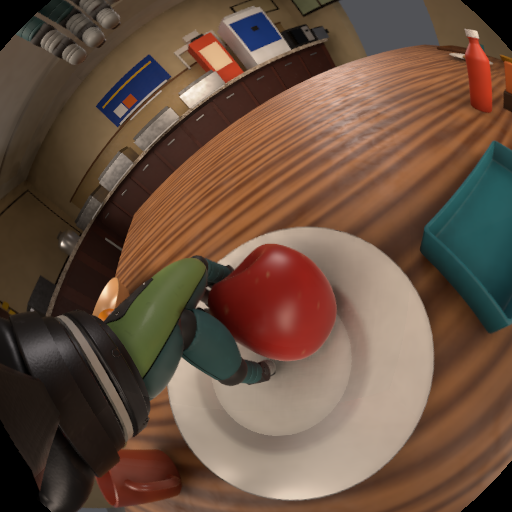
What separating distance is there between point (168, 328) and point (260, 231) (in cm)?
21.4

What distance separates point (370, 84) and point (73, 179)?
4566mm

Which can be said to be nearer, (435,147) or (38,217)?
(435,147)

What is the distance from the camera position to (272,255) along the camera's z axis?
0.13 metres

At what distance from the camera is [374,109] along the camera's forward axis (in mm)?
289

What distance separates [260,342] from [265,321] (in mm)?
15

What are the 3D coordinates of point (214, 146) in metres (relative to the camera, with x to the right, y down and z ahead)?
(-0.167, -0.441, 0.699)

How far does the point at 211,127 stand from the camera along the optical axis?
2.23 metres

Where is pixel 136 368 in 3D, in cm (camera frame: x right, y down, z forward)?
(-4.3, 4.1, 5.4)

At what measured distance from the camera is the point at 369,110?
0.30 m

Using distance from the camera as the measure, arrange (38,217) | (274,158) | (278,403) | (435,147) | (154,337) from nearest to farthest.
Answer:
1. (154,337)
2. (278,403)
3. (435,147)
4. (274,158)
5. (38,217)

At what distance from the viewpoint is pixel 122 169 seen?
6.598ft

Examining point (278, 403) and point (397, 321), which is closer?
point (397, 321)

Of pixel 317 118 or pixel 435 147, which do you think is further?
pixel 317 118

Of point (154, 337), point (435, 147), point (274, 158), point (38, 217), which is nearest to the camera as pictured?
point (154, 337)

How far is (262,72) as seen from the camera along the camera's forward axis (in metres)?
1.86

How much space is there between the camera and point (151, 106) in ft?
7.60

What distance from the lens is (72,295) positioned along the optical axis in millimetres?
1451

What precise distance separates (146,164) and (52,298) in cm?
205.6

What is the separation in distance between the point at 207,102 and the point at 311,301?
2858mm

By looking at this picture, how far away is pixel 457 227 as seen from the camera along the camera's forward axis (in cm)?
11.9

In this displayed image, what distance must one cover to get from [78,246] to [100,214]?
854 millimetres

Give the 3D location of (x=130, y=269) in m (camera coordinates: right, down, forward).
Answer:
(-0.378, 0.041, 0.511)
